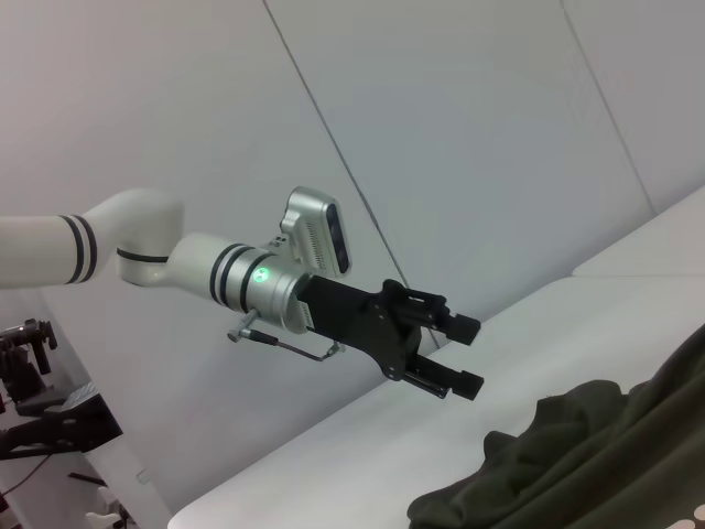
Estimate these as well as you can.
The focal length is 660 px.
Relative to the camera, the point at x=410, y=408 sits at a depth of 72.4 centimeters.
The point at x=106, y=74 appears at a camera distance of 78.0 centimeters.
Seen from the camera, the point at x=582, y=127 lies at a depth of 96.0 centimeters.
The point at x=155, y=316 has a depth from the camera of 80.3 centimeters.
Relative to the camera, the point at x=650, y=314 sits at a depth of 64.8 centimeters.
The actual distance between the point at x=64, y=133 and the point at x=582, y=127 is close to 68.4 centimeters.
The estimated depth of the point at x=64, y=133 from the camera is 77.0 centimeters.
